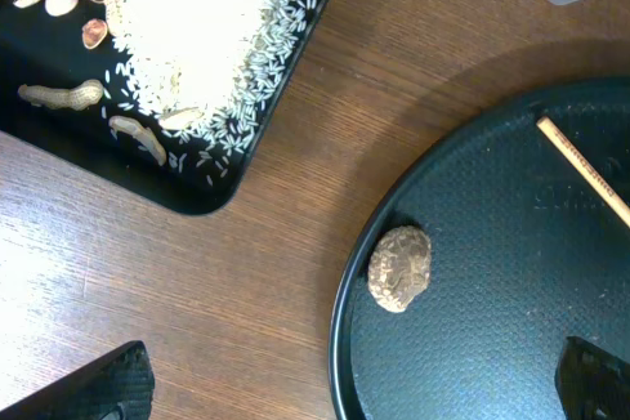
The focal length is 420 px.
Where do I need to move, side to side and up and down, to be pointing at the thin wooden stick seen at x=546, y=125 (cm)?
right 12.1 centimetres, up 0.6 centimetres

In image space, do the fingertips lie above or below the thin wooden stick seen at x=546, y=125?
below

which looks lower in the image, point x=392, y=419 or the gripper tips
point x=392, y=419

